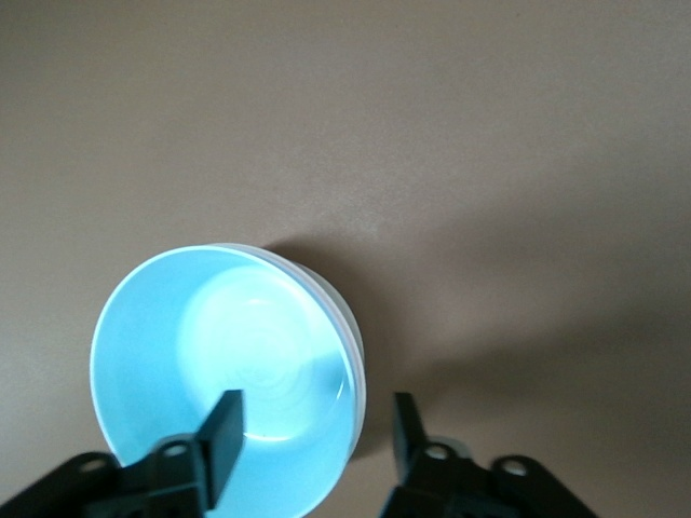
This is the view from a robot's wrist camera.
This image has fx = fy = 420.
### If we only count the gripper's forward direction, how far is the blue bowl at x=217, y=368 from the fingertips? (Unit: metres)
0.049

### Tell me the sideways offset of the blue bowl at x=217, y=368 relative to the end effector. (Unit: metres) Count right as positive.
-0.055

